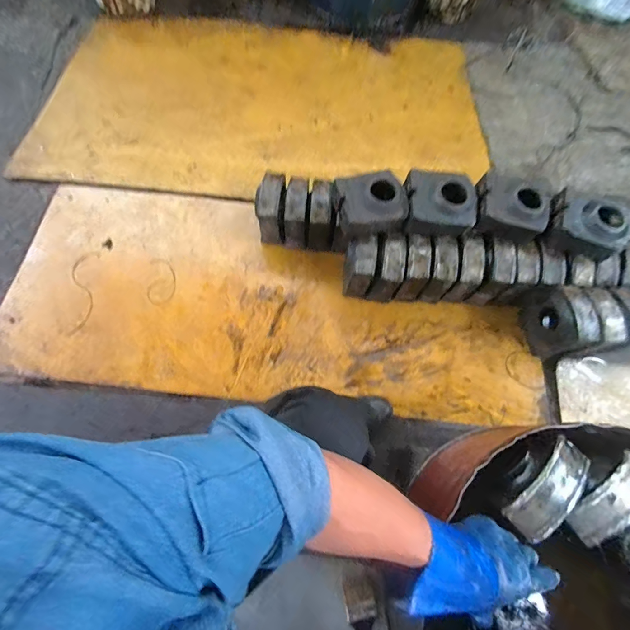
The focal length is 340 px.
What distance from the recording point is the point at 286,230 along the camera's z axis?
1050mm

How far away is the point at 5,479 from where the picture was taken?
0.431 feet

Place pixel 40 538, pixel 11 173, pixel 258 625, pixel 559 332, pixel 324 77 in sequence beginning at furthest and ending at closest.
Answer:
pixel 324 77
pixel 11 173
pixel 559 332
pixel 258 625
pixel 40 538

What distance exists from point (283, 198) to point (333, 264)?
0.921 ft

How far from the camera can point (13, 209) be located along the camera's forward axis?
1.229 meters

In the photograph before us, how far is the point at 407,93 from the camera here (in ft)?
4.943

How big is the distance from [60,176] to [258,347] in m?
0.958

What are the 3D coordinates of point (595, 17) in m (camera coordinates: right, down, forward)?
(1.504, -1.594, 1.820)

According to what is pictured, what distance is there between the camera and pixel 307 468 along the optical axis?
0.284m

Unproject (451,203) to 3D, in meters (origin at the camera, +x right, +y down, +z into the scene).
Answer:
(0.373, -0.304, 0.927)

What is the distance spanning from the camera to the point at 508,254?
0.957m

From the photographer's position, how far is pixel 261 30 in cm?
166.5

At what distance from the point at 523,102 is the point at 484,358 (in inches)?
48.17

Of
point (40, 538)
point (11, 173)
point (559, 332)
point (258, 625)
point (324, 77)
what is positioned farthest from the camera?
point (324, 77)

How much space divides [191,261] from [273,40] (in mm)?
1259

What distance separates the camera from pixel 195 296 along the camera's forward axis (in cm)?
107.5

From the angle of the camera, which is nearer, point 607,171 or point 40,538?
point 40,538

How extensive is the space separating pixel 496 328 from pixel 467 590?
0.858 m

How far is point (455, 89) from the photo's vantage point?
151.9cm

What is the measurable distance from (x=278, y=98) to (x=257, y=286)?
0.930m

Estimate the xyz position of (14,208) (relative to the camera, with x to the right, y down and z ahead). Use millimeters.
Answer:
(-1090, -386, 1230)

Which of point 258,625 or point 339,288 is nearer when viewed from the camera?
point 258,625

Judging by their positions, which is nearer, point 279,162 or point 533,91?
point 279,162
